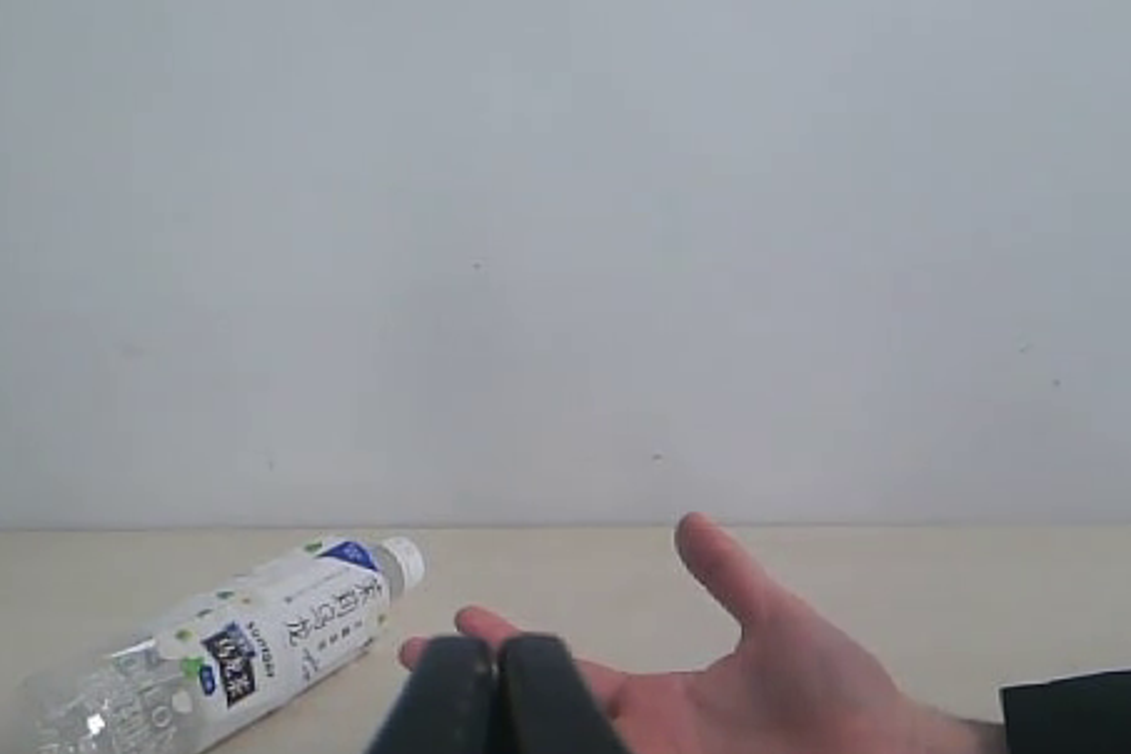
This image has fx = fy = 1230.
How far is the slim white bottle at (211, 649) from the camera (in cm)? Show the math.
Real size ≈ 6.1 cm
Edge pixels: (187, 601), (249, 724)
Size in pixels = √((249 − 187)² + (724 − 601)²) = 138 px
Depth = focal length × real size ÷ size in pixels = 1230 × 6.1 ÷ 138 = 54.4 cm
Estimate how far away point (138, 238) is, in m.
0.753
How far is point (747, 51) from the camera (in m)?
0.620
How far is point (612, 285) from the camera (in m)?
0.684
